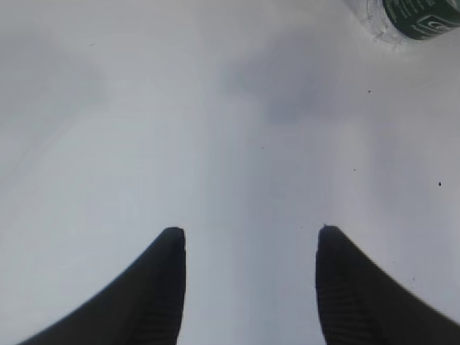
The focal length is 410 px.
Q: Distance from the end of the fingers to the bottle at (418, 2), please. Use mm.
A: 206 mm
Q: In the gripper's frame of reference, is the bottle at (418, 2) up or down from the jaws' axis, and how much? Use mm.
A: up 67 mm
